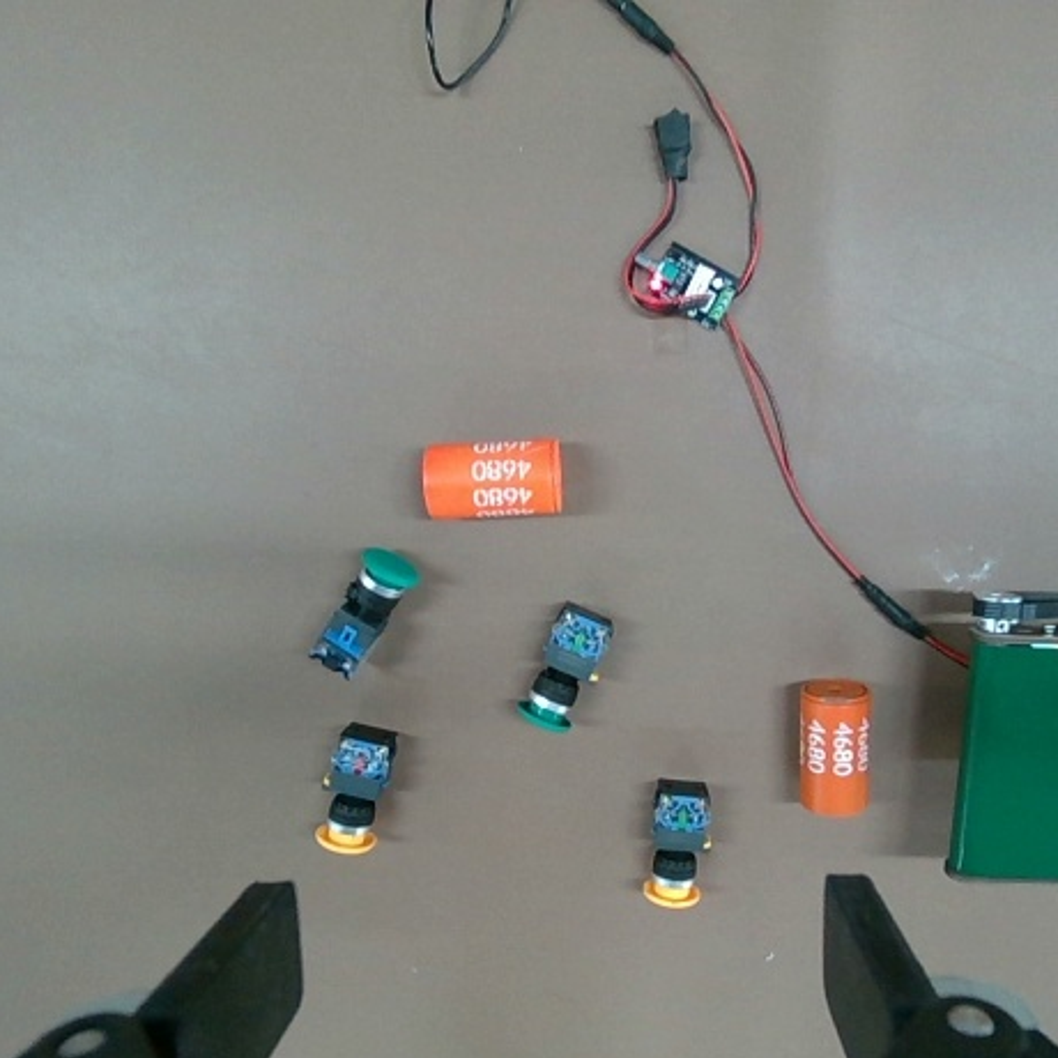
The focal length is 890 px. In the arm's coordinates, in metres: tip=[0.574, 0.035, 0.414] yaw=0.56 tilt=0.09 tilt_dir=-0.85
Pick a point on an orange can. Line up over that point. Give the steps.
Orange can: at (486, 477)
Going straight down, the gripper lands at: (598, 544)
Gap right in the image ~ -0.065 m
Gap up in the image ~ 0.049 m
Image right, in the arm's axes = (cos(yaw), sin(yaw)) = (cos(0.56), sin(0.56)) = (0.847, 0.531)
Image up, in the arm's axes = (-sin(yaw), cos(yaw)) = (-0.531, 0.847)
Move = gap right * image right + gap up * image up = -0.065 * (0.847, 0.531) + 0.049 * (-0.531, 0.847) = (-0.081, 0.007) m
New position = tip + move = (0.574, 0.035) + (-0.081, 0.007) = (0.493, 0.042) m
Length of the move = sqrt((-0.081)**2 + 0.007**2) = 0.081 m
Lined up already (within 0.02 m)? 0.081 >= 0.02, so no
